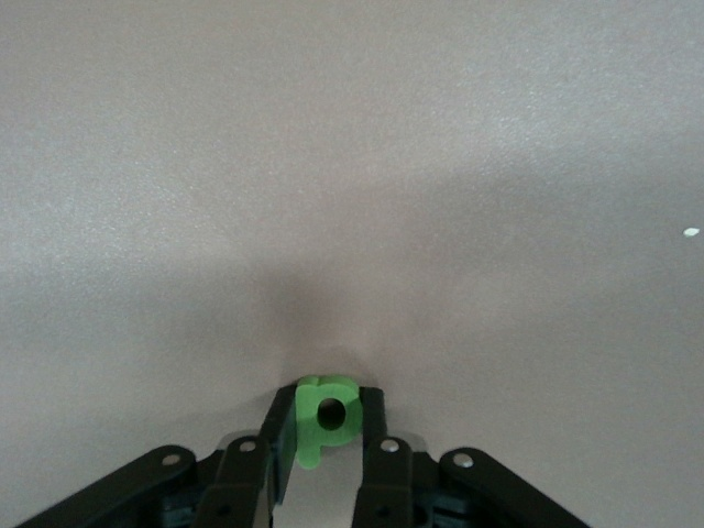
How far is the spot at (153, 427) from me, looking through this camera? Use centimetres. Number only.
=> 15.8
In this image, is the bright green p-shaped letter at pixel (312, 435) over 19 centimeters away from the camera?
=> No.
How far is the spot at (464, 308) located from the bright green p-shaped letter at pixel (312, 435)? Use centimetres. Number only.
=> 7.0
How much distance lies between the spot at (561, 163) and the spot at (404, 508), point to point? Use centimetres. Number only.
=> 12.1
What's farther from the viewpoint: the spot at (561, 163) or the spot at (404, 508)?
=> spot at (561, 163)
So how far away from us is the spot at (669, 470) in this picture? Use centimetres. Number only.
=> 16.2
Compute the depth of the spot at (162, 168) in camera coordinates. Use centimetres. Number only.
=> 14.5
